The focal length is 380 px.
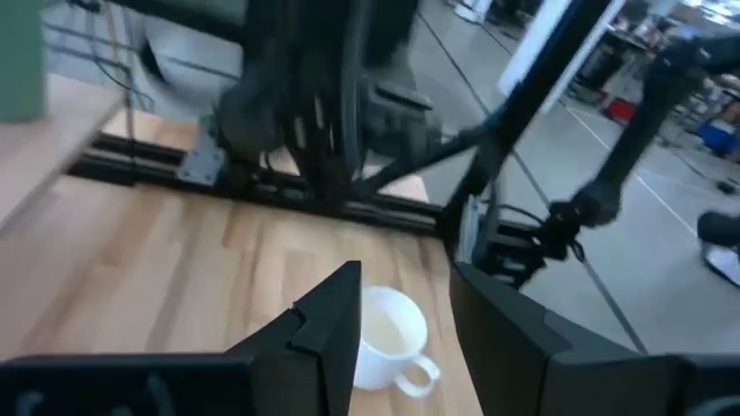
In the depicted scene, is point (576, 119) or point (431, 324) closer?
point (431, 324)

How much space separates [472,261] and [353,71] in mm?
471

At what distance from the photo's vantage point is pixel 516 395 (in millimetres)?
67

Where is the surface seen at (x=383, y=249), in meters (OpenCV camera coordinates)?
(0.017, 0.062, 0.621)

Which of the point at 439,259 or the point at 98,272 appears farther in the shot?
the point at 439,259

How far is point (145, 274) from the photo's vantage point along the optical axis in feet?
1.455

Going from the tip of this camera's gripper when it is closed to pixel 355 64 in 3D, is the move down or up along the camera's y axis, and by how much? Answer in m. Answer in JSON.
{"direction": "up", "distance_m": 0.095}

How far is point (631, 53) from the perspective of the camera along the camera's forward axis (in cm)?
433.7

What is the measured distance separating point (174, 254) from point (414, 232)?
38.2 centimetres

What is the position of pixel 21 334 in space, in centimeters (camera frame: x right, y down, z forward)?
(-34.0, 11.9, 35.8)

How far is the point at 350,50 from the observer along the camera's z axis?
0.187 meters

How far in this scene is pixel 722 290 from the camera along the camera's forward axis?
258.5 cm

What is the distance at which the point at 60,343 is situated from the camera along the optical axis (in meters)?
0.363

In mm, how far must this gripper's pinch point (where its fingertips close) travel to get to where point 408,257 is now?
524

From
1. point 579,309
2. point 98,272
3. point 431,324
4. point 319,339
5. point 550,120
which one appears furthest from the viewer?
point 550,120

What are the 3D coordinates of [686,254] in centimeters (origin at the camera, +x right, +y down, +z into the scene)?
(237.5, 32.8, 280.8)

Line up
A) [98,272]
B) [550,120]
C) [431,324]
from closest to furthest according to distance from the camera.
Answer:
1. [98,272]
2. [431,324]
3. [550,120]

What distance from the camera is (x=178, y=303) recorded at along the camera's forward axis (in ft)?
1.424

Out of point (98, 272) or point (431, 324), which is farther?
point (431, 324)

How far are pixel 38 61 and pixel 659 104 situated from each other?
758 millimetres

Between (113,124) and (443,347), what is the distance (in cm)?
59.2

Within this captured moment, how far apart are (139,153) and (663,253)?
10.782 feet

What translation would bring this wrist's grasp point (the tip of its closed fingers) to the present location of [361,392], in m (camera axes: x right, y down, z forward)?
(-0.024, 0.191, 0.324)

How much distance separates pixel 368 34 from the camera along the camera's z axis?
186 mm

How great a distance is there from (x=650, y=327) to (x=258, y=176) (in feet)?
7.543

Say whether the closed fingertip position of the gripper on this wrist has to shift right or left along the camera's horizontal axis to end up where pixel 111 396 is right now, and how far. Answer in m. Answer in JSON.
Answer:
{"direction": "left", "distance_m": 0.035}

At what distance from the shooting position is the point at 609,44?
438.3cm
